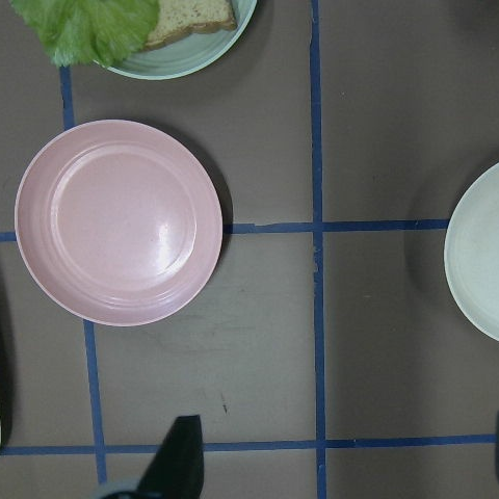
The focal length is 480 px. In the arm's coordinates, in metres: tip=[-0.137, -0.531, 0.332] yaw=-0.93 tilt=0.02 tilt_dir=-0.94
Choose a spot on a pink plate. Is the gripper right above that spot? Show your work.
Pink plate: at (120, 220)
Going straight down, the gripper lands at: (316, 270)
Error right in the picture: about -0.197 m
Error up in the picture: about 0.056 m
Picture right, in the arm's axes = (cos(yaw), sin(yaw)) = (cos(-0.93), sin(-0.93)) = (0.598, -0.802)
Picture up, in the arm's axes = (-sin(yaw), cos(yaw)) = (0.802, 0.598)
Move = error right * picture right + error up * picture up = -0.197 * (0.598, -0.802) + 0.056 * (0.802, 0.598) = (-0.073, 0.191) m
Goal = tip + move = (-0.137, -0.531) + (-0.073, 0.191) = (-0.210, -0.340) m
Distance to move = sqrt((-0.073)^2 + 0.191^2) = 0.204 m
Lined up (within 0.02 m)? 0.204 >= 0.02, so no
